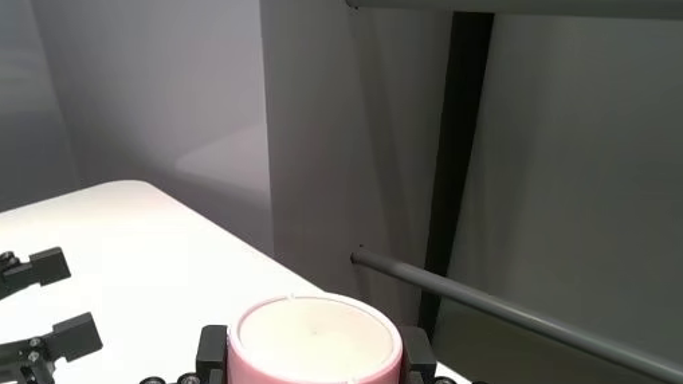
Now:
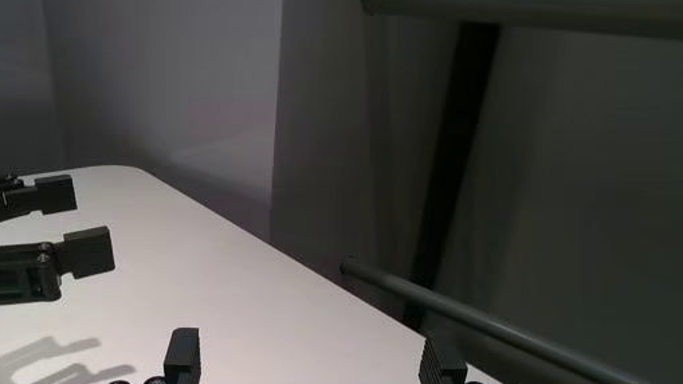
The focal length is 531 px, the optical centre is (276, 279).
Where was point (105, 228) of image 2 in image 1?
[89, 315]
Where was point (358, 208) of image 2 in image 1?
[363, 197]
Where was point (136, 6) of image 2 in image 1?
[123, 20]
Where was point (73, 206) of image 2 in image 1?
[67, 274]
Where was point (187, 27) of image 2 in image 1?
[173, 41]
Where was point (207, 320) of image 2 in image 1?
hidden
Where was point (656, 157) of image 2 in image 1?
[665, 124]
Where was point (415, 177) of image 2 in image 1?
[420, 157]
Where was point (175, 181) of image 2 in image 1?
[180, 188]
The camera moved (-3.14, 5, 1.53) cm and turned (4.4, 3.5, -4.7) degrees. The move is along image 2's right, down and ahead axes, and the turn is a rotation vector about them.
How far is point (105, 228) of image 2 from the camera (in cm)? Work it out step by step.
In image 1: (89, 315)
Lens distortion: small
Without the rotation = (89, 315) rotated by (-4.4, -3.5, 4.7) degrees = (46, 340)
Parallax in y = 340 - 228 = 112 px
Pixels from centre = 340 - 279 = 61 px
Depth = (focal length * move down - pixels from centre * move ahead) / parallax = (531 * 5 - 61 * 1.53) / 112 = (2655 - 93.33) / 112 = 2561.67 / 112 = 22.9 cm
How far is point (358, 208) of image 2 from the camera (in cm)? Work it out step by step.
In image 1: (363, 197)
Lens distortion: small
Without the rotation = (363, 197) rotated by (-4.4, -3.5, 4.7) degrees = (334, 245)
Parallax in y = 245 - 208 = 37 px
Pixels from centre = 245 - 279 = -34 px
Depth = (focal length * move down - pixels from centre * move ahead) / parallax = (531 * 5 - (-34) * 1.53) / 37 = (2655 - (-52.02)) / 37 = 2707.02 / 37 = 73.2 cm
